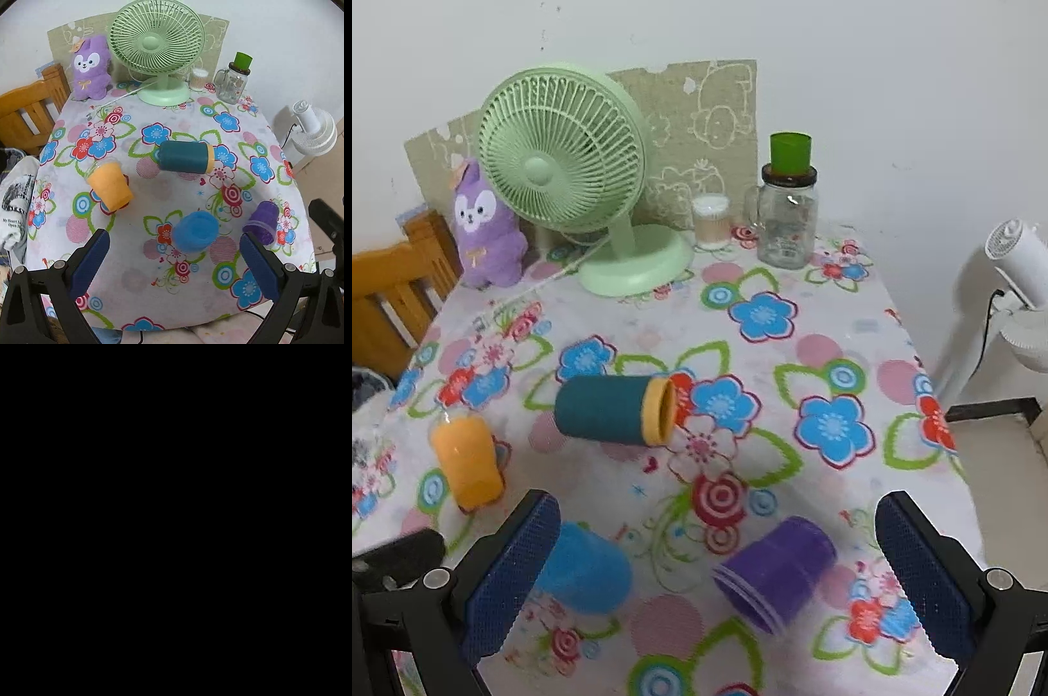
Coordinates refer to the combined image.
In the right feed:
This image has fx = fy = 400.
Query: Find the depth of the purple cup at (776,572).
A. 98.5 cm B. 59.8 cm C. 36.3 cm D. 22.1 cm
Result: D. 22.1 cm
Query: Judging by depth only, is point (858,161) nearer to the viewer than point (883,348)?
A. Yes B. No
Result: B. No
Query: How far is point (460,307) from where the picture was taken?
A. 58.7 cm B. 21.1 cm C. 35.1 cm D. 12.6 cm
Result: A. 58.7 cm
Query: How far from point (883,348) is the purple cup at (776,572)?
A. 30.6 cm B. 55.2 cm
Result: A. 30.6 cm
